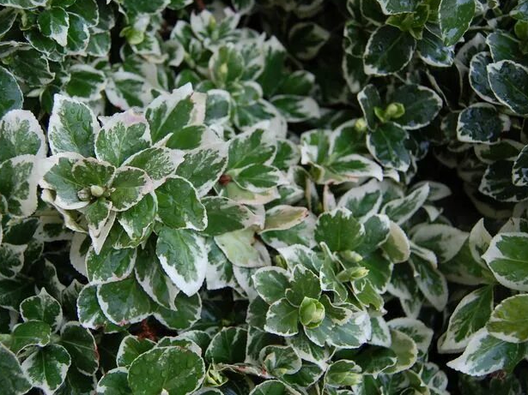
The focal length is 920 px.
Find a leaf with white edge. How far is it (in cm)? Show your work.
Position in the image: (487, 356)
Edges: (446, 363), (523, 349)
Size in the image = sqrt((523 - 446)^2 + (363 - 349)^2) = 78 px
Physical size ≈ 4.2 cm
Distance from the camera = focal length * physical size / size in the image = 920 * 4.2 / 78 = 49.5 cm
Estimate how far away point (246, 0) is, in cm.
62.8
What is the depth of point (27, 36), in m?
0.507
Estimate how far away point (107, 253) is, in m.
0.486
